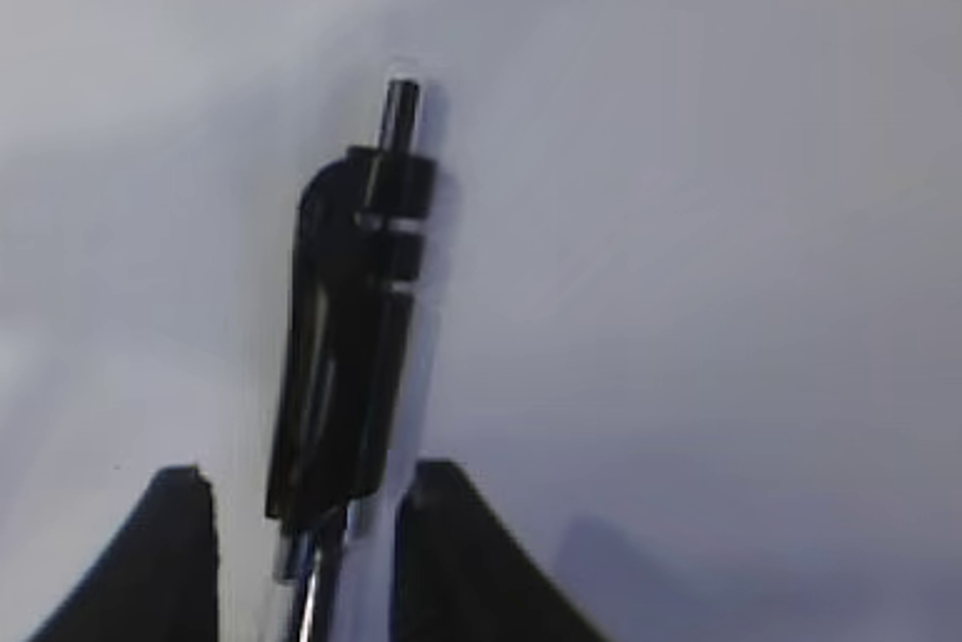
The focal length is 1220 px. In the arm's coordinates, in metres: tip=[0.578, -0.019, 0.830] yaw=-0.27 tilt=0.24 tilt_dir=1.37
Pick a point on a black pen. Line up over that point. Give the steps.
Black pen: pixel (343, 340)
Going straight down, the gripper lands at: (299, 399)
Offset right in the picture ≈ 0.005 m
Offset up in the picture ≈ 0.008 m
Picture right, in the arm's axes = (cos(yaw), sin(yaw)) = (cos(-0.27), sin(-0.27)) = (0.964, -0.267)
Picture up, in the arm's axes = (-sin(yaw), cos(yaw)) = (0.267, 0.964)
Move = offset right × picture right + offset up × picture up = 0.005 × (0.964, -0.267) + 0.008 × (0.267, 0.964) = (0.007, 0.006) m
Target = tip + move = (0.578, -0.019) + (0.007, 0.006) = (0.585, -0.013) m
Length of the move = √(0.007² + 0.006²) = 0.009 m
Lined up already (within 0.02 m)? 0.009 < 0.02, so yes
